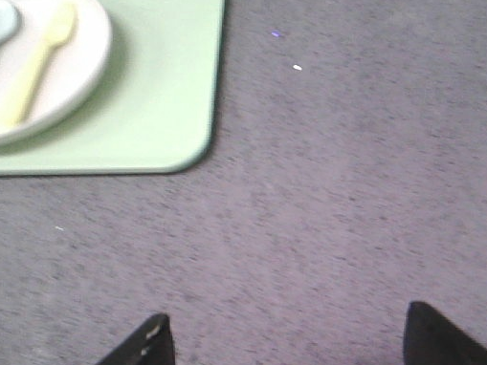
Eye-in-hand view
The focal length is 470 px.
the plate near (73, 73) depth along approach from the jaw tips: 346 millimeters.
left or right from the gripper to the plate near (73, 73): Left.
